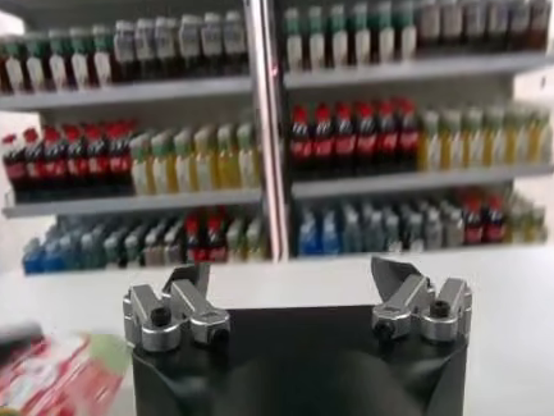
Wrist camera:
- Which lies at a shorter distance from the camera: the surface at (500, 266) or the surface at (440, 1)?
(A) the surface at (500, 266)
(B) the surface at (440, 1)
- A
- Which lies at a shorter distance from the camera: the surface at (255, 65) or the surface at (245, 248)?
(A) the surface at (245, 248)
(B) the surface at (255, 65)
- B
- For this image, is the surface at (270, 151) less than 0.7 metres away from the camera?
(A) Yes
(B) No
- B
